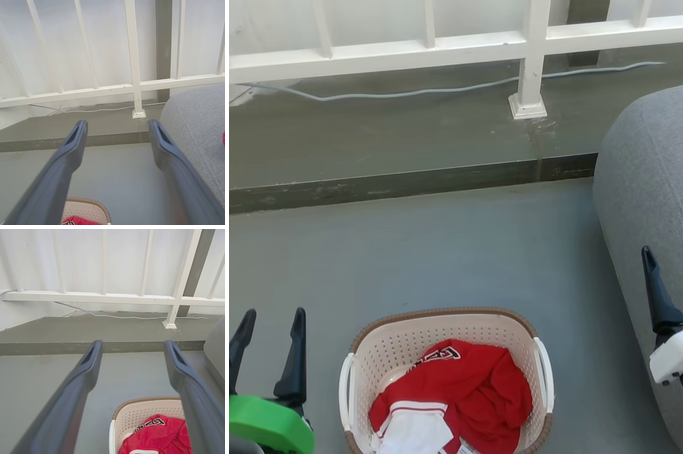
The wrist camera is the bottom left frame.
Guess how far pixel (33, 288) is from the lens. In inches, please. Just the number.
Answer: 31.3
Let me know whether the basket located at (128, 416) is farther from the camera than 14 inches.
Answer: yes
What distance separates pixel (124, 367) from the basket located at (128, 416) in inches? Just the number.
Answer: 11.1
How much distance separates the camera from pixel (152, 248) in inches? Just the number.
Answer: 32.8
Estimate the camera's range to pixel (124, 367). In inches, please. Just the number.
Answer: 28.7
